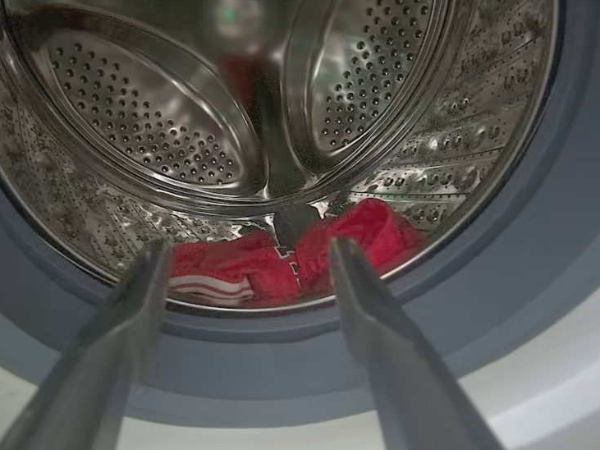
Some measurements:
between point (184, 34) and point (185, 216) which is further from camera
Point (185, 216).
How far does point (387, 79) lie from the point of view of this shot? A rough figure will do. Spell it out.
Fifty-six centimetres.
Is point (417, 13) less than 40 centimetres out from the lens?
No.
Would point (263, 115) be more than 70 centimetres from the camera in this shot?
No.
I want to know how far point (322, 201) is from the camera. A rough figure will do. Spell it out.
Fifty-nine centimetres.
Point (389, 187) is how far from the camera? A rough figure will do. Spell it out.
Fifty-five centimetres.
